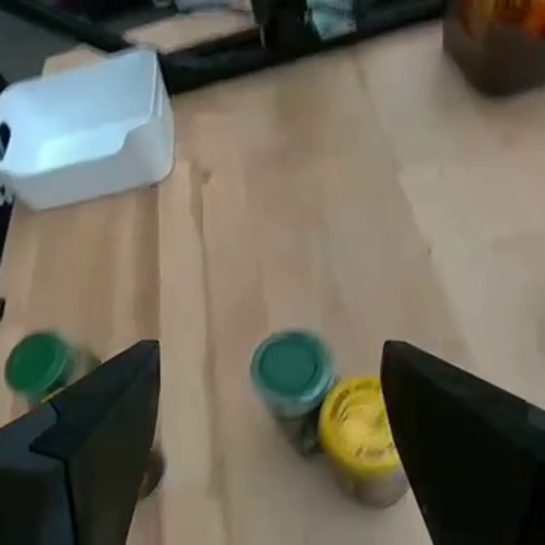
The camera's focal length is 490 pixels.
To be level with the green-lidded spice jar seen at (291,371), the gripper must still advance 13.5 cm.
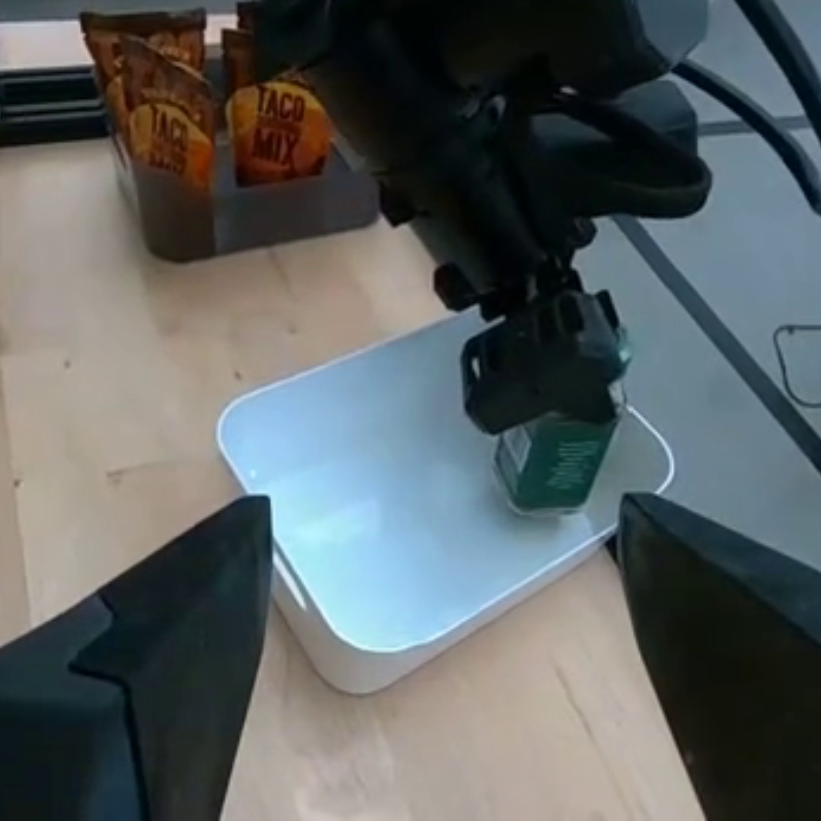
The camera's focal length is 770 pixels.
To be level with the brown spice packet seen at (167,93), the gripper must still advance 41.2 cm.
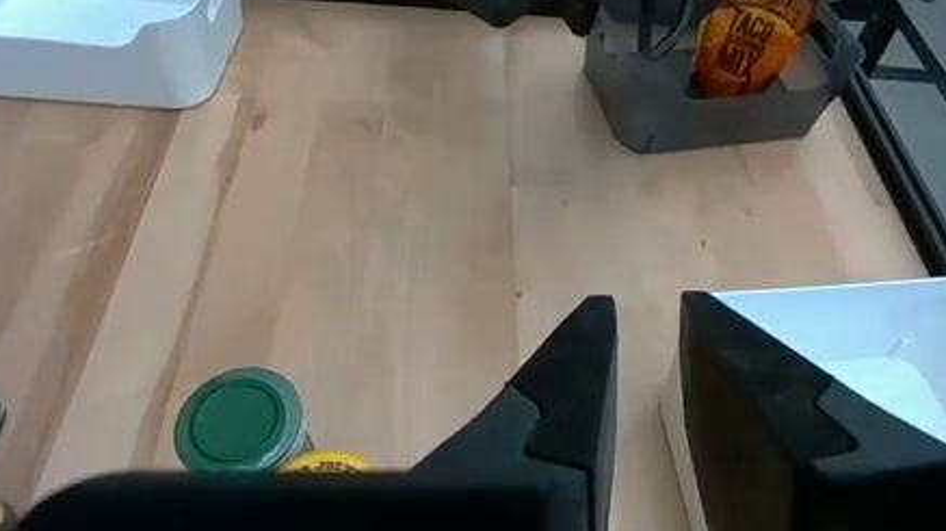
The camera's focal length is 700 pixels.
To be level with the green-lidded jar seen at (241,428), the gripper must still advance 11.9 cm.
